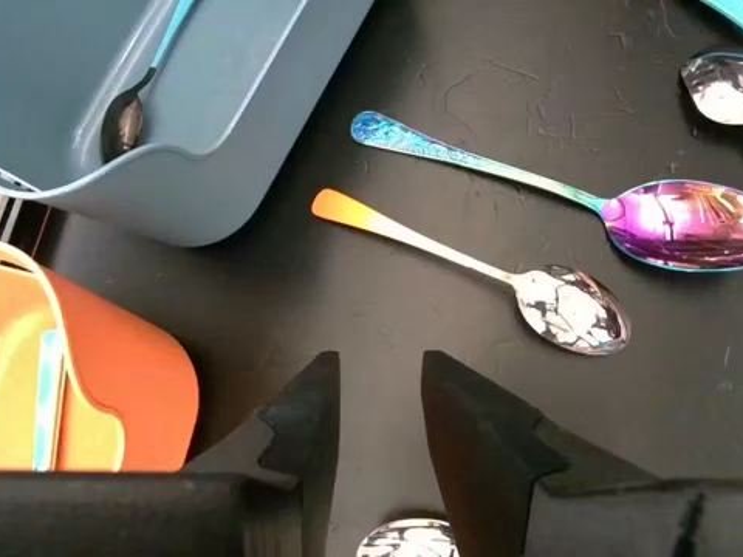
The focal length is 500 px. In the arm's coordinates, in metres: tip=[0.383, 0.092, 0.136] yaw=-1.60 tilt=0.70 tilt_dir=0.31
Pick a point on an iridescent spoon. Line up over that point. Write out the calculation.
Iridescent spoon: pixel (576, 195)
Where the gripper would land: (435, 409)
Gap right in the image ≈ 0.074 m
Gap up in the image ≈ 0.099 m
Image right, in the arm's axes = (cos(yaw), sin(yaw)) = (cos(-1.60), sin(-1.60)) = (-0.029, -1.000)
Image up, in the arm's axes = (-sin(yaw), cos(yaw)) = (1.000, -0.029)
Move = gap right × image right + gap up × image up = 0.074 × (-0.029, -1.000) + 0.099 × (1.000, -0.029) = (0.097, -0.077) m
New position = tip + move = (0.383, 0.092) + (0.097, -0.077) = (0.480, 0.015) m
Length of the move = √(0.097² + (-0.077)²) = 0.124 m
Lined up before the move (within 0.02 m)? 0.124 ≥ 0.02, so no
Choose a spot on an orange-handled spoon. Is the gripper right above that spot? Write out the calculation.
Orange-handled spoon: pixel (468, 265)
Where the gripper would land: (435, 409)
Gap right in the image ≈ 0.021 m
Gap up in the image ≈ 0.069 m
Image right, in the arm's axes = (cos(yaw), sin(yaw)) = (cos(-1.60), sin(-1.60)) = (-0.029, -1.000)
Image up, in the arm's axes = (-sin(yaw), cos(yaw)) = (1.000, -0.029)
Move = gap right × image right + gap up × image up = 0.021 × (-0.029, -1.000) + 0.069 × (1.000, -0.029) = (0.068, -0.023) m
New position = tip + move = (0.383, 0.092) + (0.068, -0.023) = (0.451, 0.069) m
Length of the move = √(0.068² + (-0.023)²) = 0.072 m
Lined up (within 0.02 m)? 0.072 ≥ 0.02, so no
